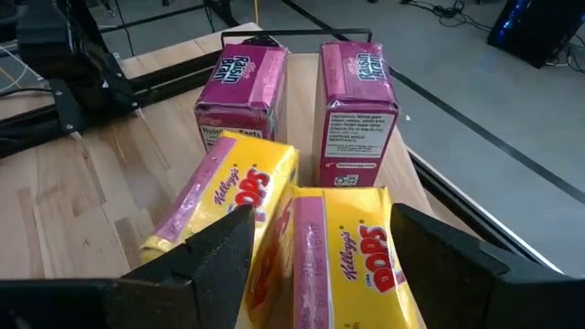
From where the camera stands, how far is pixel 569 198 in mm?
1514

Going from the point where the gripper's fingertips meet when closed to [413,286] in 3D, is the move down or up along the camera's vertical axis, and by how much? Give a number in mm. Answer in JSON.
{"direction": "down", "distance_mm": 18}

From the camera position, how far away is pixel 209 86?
0.17 m

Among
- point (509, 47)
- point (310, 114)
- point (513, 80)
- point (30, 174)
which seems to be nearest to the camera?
point (310, 114)

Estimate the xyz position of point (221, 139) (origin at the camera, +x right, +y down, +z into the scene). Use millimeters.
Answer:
(-38, -12, 145)

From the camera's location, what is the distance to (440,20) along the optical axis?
106.81 inches

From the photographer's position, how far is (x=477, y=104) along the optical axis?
1.97 m

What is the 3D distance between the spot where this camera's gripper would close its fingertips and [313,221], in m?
0.01

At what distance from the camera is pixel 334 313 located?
9.7cm

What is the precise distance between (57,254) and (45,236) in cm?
3.9

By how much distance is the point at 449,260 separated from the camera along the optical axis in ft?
0.23

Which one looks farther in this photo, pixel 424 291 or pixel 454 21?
pixel 454 21

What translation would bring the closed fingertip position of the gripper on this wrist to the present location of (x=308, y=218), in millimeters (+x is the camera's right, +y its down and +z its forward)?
(-7, 3, 10)

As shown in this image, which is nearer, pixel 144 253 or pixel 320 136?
pixel 144 253

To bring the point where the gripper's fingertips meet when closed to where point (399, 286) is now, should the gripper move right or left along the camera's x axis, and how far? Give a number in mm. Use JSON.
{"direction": "right", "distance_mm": 24}

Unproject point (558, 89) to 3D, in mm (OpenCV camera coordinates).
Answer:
(1854, -540, 2101)

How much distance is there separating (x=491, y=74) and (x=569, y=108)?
528mm

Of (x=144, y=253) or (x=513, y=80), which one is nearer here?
(x=144, y=253)

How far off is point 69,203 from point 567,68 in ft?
10.25

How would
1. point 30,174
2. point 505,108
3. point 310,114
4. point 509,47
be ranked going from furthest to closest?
point 509,47 → point 505,108 → point 30,174 → point 310,114

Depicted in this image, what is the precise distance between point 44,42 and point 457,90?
224.7 cm

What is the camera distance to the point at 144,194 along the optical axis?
44.2 cm

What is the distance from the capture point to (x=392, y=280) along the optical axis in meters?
0.10

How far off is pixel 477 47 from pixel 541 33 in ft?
1.35

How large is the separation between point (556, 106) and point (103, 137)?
255.9cm

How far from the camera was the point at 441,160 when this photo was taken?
5.437 ft

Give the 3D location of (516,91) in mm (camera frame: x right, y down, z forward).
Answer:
(1537, -513, 2070)
